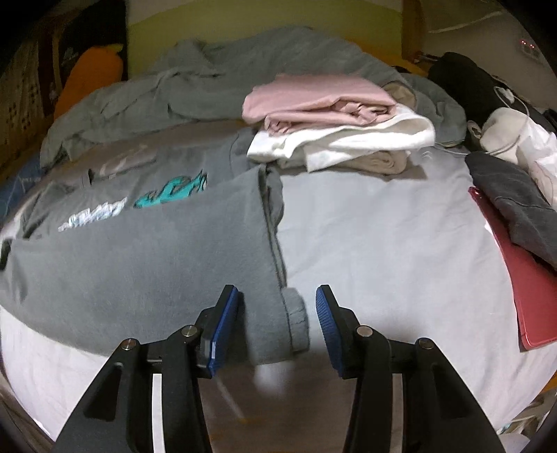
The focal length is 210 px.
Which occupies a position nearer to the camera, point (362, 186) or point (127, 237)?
point (127, 237)

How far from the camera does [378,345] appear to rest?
6.7 cm

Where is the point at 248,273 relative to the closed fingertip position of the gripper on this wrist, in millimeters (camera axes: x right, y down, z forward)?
(-21, -12, 10)

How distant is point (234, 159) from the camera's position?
0.224 metres

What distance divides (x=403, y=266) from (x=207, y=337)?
0.145 m

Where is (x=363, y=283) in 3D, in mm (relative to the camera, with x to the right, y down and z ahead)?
(60, 34, 140)

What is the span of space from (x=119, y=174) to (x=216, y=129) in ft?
0.722

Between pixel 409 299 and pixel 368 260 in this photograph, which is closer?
pixel 409 299

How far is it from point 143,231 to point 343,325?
7.37 inches

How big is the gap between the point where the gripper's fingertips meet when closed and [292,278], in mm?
20

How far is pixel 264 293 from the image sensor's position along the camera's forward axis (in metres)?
0.128

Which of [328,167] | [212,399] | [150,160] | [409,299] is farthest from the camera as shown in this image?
[150,160]

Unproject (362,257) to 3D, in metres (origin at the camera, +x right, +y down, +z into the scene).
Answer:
(0.065, 0.017, 0.155)

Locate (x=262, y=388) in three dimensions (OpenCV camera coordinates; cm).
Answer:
(-0.9, 8.7, 9.9)

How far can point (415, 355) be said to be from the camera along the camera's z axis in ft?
0.200

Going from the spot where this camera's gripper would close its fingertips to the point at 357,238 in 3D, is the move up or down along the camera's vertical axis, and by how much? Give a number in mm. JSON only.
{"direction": "up", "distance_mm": 34}

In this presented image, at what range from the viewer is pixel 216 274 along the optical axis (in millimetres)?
142

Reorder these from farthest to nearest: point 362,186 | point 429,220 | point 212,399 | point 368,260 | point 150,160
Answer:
point 150,160
point 362,186
point 429,220
point 368,260
point 212,399

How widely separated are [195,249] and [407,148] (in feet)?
0.747

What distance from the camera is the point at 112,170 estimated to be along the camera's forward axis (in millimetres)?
322

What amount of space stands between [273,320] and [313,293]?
0.036 m

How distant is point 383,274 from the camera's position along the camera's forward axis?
14.4cm

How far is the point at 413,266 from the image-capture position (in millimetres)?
145

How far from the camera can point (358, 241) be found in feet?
0.545

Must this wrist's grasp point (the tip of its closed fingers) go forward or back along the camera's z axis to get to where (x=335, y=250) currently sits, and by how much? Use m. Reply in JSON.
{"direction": "forward", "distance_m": 0.033}

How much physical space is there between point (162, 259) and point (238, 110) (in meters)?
0.402

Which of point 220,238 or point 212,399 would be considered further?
point 220,238
